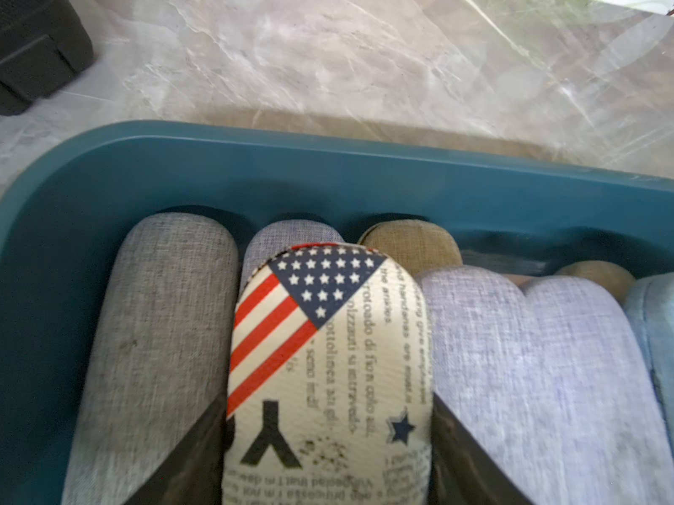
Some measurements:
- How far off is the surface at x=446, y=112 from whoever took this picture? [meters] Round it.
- 0.23 meters
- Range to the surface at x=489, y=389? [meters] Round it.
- 0.11 meters
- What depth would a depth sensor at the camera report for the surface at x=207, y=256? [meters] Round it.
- 0.14 meters
